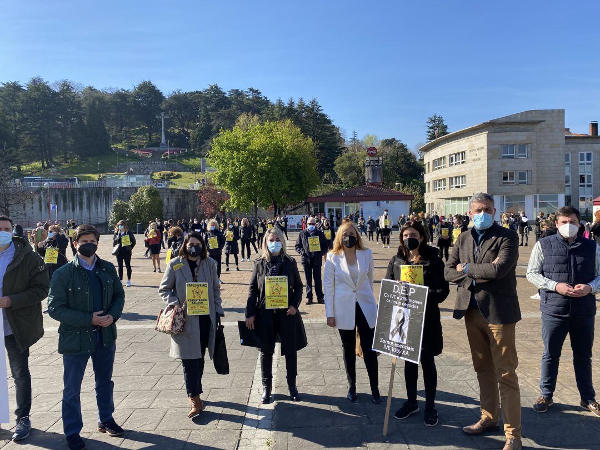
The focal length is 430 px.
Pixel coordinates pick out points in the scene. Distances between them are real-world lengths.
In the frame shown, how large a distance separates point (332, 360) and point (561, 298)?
2.94 metres

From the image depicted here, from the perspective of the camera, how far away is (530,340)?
655 cm

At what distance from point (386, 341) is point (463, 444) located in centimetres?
106

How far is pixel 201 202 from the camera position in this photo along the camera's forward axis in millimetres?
56375

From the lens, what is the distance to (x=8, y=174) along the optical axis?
47219mm

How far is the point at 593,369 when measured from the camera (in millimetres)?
5344

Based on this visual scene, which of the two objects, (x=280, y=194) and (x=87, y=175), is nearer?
(x=280, y=194)

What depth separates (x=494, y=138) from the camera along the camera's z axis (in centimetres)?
4528

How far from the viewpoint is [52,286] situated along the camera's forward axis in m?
3.78

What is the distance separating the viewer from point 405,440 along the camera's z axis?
3807 mm

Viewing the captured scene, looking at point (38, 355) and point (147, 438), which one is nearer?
point (147, 438)

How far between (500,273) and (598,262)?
143 cm

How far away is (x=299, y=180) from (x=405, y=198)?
10.5 meters

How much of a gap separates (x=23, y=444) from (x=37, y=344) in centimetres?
370

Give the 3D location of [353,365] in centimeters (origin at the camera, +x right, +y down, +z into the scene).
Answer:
(57, 151, 463)

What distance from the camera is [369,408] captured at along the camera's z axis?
444 centimetres

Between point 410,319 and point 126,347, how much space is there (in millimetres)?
4805

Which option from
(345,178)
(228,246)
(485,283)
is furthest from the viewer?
(345,178)

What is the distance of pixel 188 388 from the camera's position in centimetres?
435

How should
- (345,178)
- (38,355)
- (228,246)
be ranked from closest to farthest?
(38,355), (228,246), (345,178)

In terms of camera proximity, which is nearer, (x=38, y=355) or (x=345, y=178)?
(x=38, y=355)

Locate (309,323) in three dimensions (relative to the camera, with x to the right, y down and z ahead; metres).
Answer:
(0.18, 1.82, 7.91)

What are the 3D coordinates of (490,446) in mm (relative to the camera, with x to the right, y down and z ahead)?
(1630, 1896, 3676)
